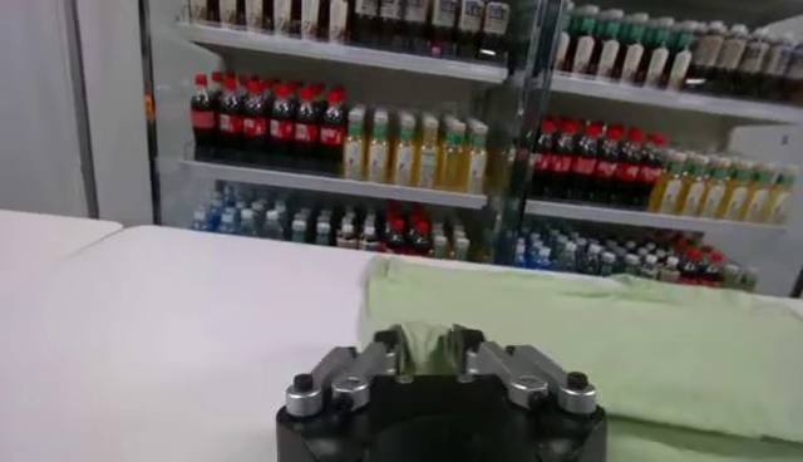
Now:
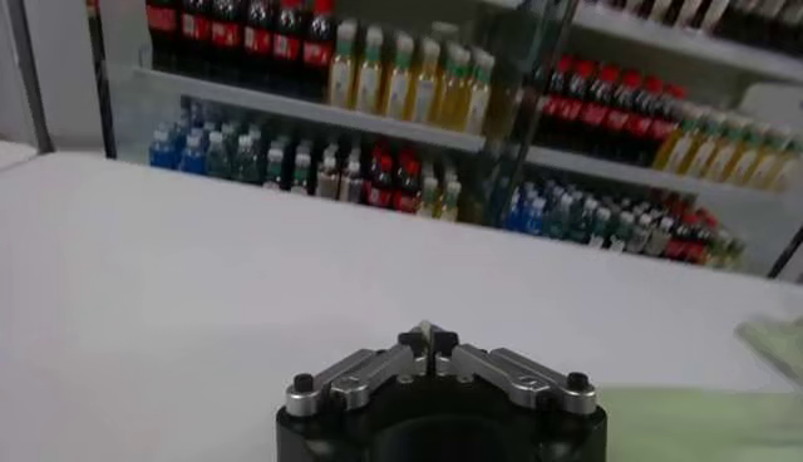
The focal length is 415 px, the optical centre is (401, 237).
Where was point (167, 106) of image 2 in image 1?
[205, 190]
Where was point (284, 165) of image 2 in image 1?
[306, 233]
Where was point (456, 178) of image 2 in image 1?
[464, 235]
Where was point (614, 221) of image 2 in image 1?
[620, 263]
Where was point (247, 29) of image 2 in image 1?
[272, 121]
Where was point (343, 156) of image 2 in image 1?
[359, 222]
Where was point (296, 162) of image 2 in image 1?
[318, 230]
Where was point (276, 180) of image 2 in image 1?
hidden
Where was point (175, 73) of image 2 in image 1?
[213, 162]
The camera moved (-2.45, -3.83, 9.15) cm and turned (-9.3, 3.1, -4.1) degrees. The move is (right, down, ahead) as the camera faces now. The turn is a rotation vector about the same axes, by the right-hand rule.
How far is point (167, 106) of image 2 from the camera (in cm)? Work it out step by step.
Same point in image 1: (205, 190)
Lens distortion: small
With the camera's turn undone = (205, 190) rotated by (9.3, -3.1, 4.1) degrees = (176, 102)
Shift in x = 176 − 167 = 9 px, too small to triangulate
Depth by eye ≈ 115.7 cm
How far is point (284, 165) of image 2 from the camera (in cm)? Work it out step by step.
Same point in image 1: (306, 233)
Lens distortion: small
With the camera's turn undone = (306, 233) rotated by (9.3, -3.1, 4.1) degrees = (283, 157)
Shift in y = 157 − 165 = -8 px, too small to triangulate
Depth by eye ≈ 116.5 cm
